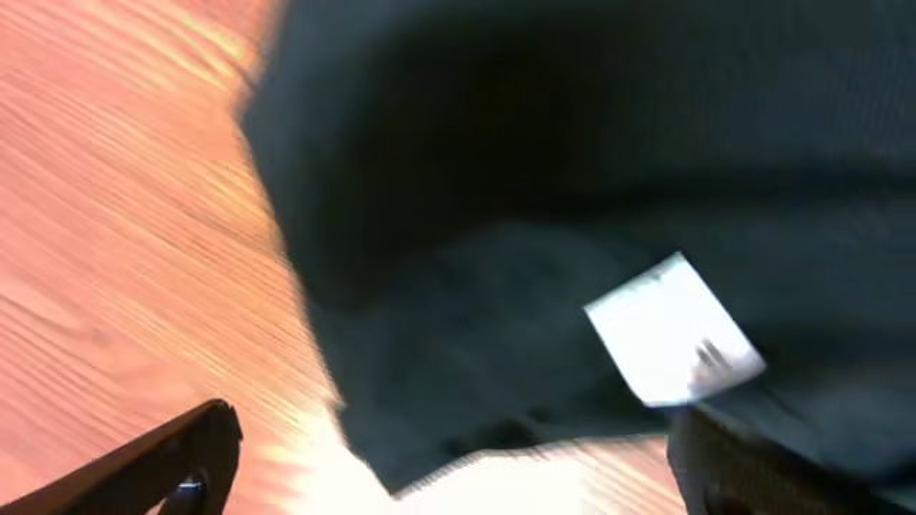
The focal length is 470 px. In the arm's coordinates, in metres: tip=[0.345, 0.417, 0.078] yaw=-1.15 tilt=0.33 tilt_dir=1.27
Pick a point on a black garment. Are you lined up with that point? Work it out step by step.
Black garment: at (510, 145)
Where the gripper would land: (507, 306)
Offset right in the picture ≈ -0.001 m
Offset up in the picture ≈ 0.057 m
Picture right, in the arm's axes = (cos(yaw), sin(yaw)) = (cos(-1.15), sin(-1.15)) = (0.408, -0.913)
Picture up, in the arm's axes = (-sin(yaw), cos(yaw)) = (0.913, 0.408)
Move = offset right × picture right + offset up × picture up = -0.001 × (0.408, -0.913) + 0.057 × (0.913, 0.408) = (0.052, 0.024) m
New position = tip + move = (0.345, 0.417) + (0.052, 0.024) = (0.397, 0.441) m
Length of the move = √(0.052² + 0.024²) = 0.057 m
Lined up (within 0.02 m)? 0.057 ≥ 0.02, so no
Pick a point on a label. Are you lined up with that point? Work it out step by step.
Label: at (681, 351)
Where the gripper would land: (507, 306)
Offset right in the picture ≈ 0.059 m
Offset up in the picture ≈ -0.009 m
Picture right, in the arm's axes = (cos(yaw), sin(yaw)) = (cos(-1.15), sin(-1.15)) = (0.408, -0.913)
Picture up, in the arm's axes = (-sin(yaw), cos(yaw)) = (0.913, 0.408)
Move = offset right × picture right + offset up × picture up = 0.059 × (0.408, -0.913) + (-0.009) × (0.913, 0.408) = (0.016, -0.058) m
New position = tip + move = (0.345, 0.417) + (0.016, -0.058) = (0.361, 0.359) m
Length of the move = √(0.016² + (-0.058)²) = 0.060 m
Lined up (within 0.02 m)? 0.060 ≥ 0.02, so no
